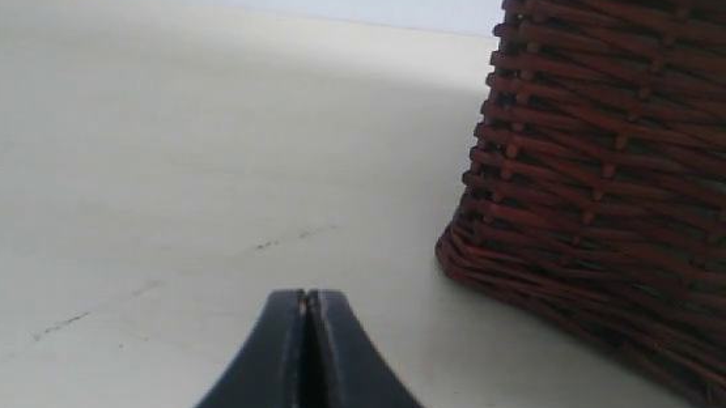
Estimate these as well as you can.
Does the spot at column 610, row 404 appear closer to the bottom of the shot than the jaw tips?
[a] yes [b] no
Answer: a
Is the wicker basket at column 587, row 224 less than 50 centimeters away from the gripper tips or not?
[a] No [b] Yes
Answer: b
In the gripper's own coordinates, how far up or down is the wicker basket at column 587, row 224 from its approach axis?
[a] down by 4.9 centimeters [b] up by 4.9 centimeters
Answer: a
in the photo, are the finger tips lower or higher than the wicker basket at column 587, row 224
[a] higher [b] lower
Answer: b
